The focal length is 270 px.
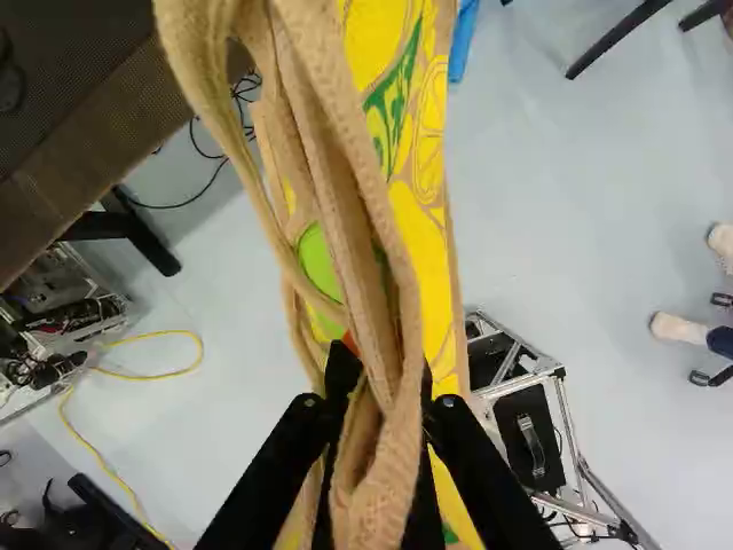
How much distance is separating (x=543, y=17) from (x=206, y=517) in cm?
259.4

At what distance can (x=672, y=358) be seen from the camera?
3.991 ft

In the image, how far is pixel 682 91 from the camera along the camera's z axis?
0.993m

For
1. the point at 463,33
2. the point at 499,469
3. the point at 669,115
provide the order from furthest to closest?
the point at 669,115, the point at 463,33, the point at 499,469

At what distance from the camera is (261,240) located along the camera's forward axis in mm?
1062

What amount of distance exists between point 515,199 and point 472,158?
0.771 ft

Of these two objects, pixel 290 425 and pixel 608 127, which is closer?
pixel 290 425

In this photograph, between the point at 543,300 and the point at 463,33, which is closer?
the point at 463,33

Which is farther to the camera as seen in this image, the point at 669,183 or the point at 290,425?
the point at 669,183

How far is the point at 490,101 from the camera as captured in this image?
39.28 inches

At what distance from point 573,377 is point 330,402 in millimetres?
1451

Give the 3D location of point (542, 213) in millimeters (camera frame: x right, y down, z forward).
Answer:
(653, -286, 1078)

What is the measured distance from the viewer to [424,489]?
0.090 m

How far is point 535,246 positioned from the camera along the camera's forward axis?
1.103 m

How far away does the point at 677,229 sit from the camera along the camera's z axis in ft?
3.609

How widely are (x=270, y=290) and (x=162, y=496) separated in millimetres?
1198

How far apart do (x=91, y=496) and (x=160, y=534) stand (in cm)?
38.7

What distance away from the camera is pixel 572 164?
3.426 ft

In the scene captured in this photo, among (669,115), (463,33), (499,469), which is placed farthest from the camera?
(669,115)

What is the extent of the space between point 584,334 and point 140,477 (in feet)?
7.087

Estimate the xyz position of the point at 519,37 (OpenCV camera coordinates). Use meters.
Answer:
(0.511, -0.896, 0.959)

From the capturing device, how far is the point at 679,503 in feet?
4.625

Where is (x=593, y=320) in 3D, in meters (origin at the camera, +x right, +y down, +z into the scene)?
(0.933, 0.148, 1.169)
